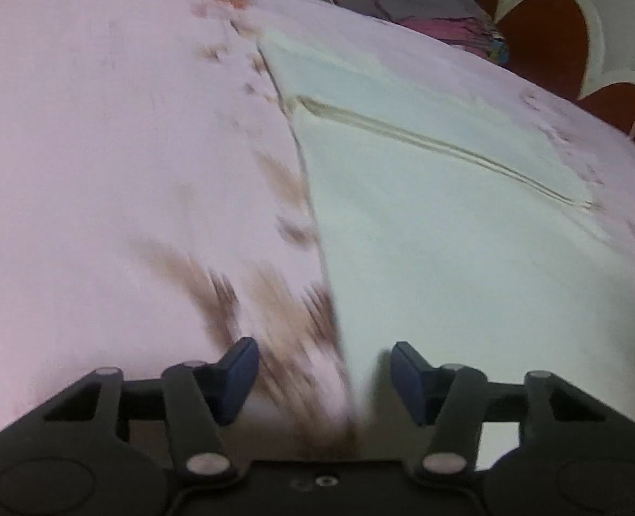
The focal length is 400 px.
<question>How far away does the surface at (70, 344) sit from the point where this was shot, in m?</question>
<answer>0.118 m</answer>
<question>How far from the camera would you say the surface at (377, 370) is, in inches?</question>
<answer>6.3 in</answer>
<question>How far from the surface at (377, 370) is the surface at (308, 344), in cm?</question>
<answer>3.1 cm</answer>
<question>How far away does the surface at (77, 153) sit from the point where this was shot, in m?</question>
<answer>0.174 m</answer>
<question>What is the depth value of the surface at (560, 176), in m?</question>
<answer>0.428 m</answer>
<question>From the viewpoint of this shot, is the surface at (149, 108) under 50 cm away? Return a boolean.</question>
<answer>true</answer>
